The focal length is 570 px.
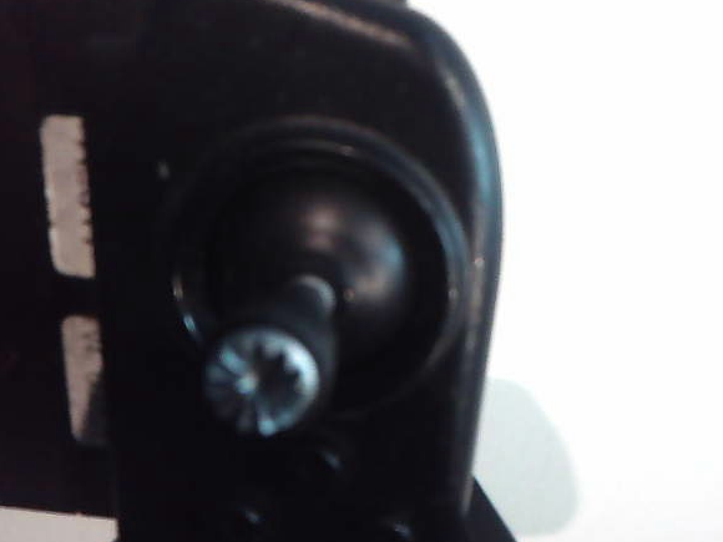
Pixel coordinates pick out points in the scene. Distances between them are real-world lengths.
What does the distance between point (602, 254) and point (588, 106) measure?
0.083 feet

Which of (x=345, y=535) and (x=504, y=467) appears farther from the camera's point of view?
(x=504, y=467)

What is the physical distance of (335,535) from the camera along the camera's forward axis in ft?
0.237

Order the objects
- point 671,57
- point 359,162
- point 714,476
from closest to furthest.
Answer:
point 359,162 < point 671,57 < point 714,476

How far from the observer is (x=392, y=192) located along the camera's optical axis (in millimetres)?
60

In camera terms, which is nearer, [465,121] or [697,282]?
[465,121]

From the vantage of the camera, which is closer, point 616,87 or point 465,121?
point 465,121

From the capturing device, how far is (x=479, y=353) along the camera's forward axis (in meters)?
0.068

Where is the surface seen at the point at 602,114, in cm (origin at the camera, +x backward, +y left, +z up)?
(-8.8, -3.8, 2.5)

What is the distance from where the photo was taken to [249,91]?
0.058 metres

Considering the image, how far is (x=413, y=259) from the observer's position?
0.204ft

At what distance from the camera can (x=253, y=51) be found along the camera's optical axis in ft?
0.189

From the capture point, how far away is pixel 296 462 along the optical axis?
7.0cm

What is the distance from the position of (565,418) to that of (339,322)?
0.213 ft

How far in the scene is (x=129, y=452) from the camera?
7.3 cm

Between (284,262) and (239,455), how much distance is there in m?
0.025

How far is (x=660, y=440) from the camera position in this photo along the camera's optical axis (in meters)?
0.108

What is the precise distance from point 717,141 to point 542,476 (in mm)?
70

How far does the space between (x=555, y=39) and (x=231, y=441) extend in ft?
0.239

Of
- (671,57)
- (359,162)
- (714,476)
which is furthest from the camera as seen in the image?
(714,476)

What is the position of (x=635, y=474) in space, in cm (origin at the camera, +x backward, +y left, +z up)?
(-11.1, -5.4, -4.0)

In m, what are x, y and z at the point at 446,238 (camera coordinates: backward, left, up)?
(-0.061, -0.009, 0.004)
